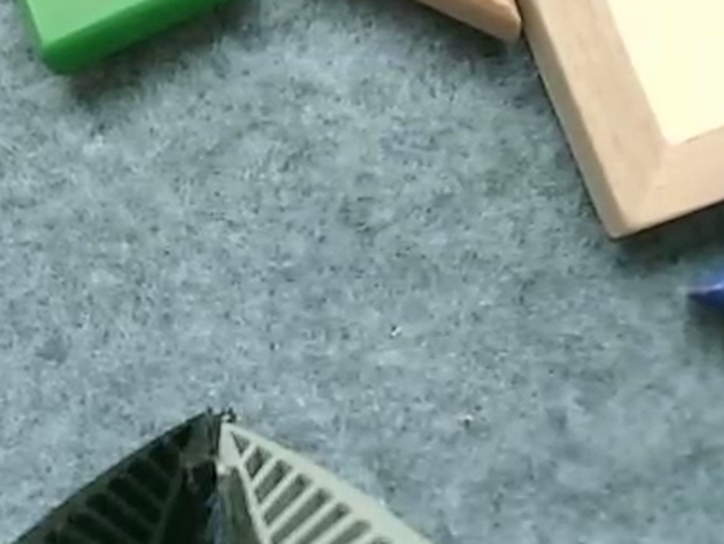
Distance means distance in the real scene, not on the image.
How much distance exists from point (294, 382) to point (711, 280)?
0.061 m

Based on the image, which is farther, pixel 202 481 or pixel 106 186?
pixel 106 186

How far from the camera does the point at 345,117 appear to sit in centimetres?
13.7

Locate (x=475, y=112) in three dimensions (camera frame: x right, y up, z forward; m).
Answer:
(0.017, 0.024, 0.137)

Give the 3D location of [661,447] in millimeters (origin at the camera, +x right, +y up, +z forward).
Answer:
(44, -26, 132)

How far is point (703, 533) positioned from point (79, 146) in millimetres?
111

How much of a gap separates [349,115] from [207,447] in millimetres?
56

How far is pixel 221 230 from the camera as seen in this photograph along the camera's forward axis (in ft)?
0.443

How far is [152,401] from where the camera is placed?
0.132 metres

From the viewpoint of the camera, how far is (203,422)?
128 millimetres

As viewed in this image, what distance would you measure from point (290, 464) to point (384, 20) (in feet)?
0.233

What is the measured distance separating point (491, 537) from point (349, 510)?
3.6 centimetres

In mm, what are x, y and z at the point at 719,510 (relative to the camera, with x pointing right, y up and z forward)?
(51, -35, 131)

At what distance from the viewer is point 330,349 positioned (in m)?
0.133

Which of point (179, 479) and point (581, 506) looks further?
point (581, 506)

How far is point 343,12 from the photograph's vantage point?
139mm

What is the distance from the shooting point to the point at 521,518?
0.428ft

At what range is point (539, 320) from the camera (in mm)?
134

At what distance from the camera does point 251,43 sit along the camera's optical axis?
0.138 meters

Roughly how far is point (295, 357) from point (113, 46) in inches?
2.18

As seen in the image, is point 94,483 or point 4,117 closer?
point 94,483
